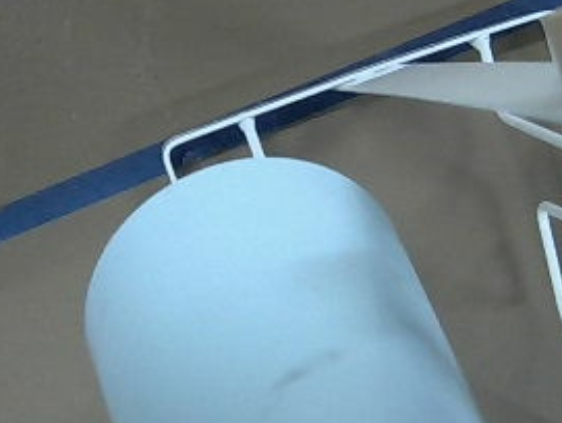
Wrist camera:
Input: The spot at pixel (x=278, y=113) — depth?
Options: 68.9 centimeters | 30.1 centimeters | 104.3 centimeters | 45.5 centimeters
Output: 30.1 centimeters
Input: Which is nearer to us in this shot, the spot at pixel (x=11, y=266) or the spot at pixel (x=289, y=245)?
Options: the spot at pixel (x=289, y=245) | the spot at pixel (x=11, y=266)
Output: the spot at pixel (x=289, y=245)
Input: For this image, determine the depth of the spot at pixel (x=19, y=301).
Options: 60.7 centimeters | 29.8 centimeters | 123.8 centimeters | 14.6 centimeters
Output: 29.8 centimeters
